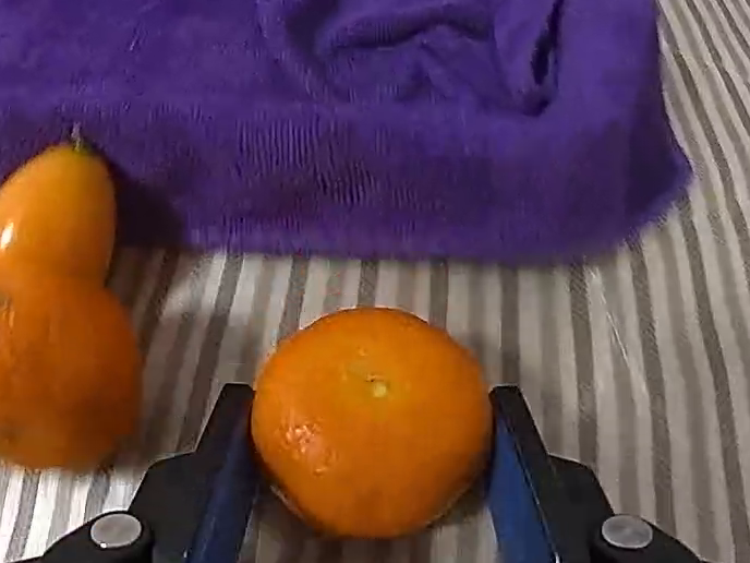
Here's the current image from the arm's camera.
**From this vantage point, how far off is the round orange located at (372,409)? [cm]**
10.0 cm.

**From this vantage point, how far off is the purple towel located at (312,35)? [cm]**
19.9 cm.

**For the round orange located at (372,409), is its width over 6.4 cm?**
No.

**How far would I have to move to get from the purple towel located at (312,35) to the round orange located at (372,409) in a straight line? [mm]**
133 mm.

